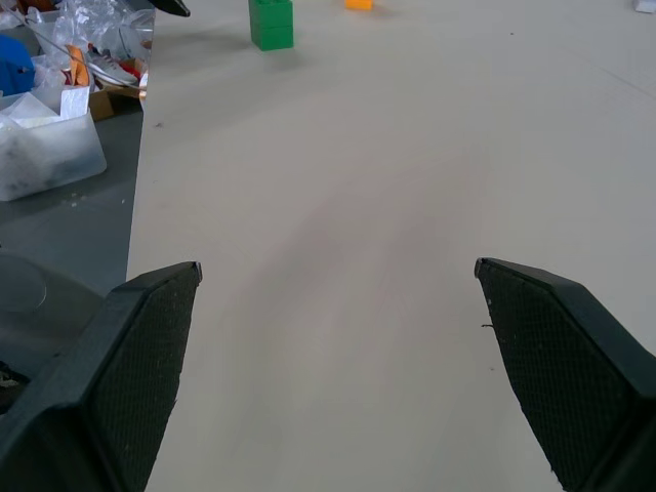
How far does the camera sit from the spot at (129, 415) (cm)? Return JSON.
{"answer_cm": 6.4}

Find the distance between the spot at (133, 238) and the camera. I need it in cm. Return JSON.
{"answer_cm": 19.4}

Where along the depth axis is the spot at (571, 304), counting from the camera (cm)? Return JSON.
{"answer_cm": 7.0}

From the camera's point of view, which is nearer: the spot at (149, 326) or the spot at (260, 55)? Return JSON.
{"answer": "spot at (149, 326)"}

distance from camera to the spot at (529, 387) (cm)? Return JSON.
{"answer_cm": 7.9}

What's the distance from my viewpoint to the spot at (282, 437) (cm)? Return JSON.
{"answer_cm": 12.0}

